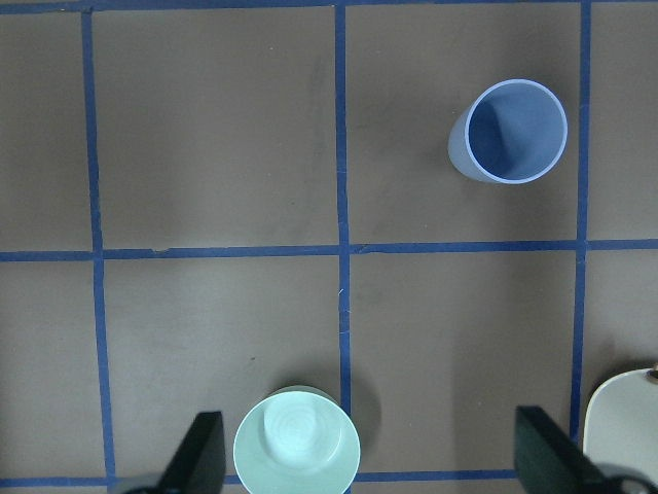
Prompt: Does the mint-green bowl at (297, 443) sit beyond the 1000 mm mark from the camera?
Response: no

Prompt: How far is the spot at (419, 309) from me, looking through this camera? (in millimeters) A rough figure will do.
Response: 478

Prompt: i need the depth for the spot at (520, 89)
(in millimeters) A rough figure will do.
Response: 369

